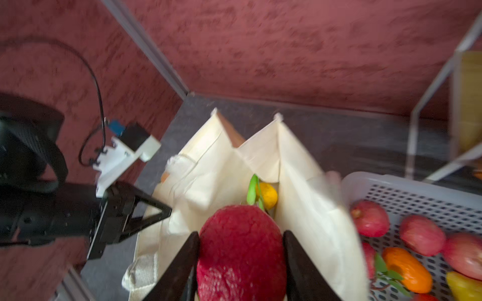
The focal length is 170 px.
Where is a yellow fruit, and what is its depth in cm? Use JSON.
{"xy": [268, 191], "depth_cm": 38.0}
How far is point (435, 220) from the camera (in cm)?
29.9
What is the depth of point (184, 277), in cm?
7.2
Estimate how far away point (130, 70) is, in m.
0.598
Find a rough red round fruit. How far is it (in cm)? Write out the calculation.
Pixel: (422, 235)
Edges: (412, 249), (431, 220)
Size in pixels = sqrt((431 - 412)**2 + (249 - 220)**2) = 35 px
True size ~ 5.5 cm
Distance from the camera = focal length * true size / size in pixels = 170 * 5.5 / 35 = 26.7 cm
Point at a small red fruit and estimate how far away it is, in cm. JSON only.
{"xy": [369, 214], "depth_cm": 30.9}
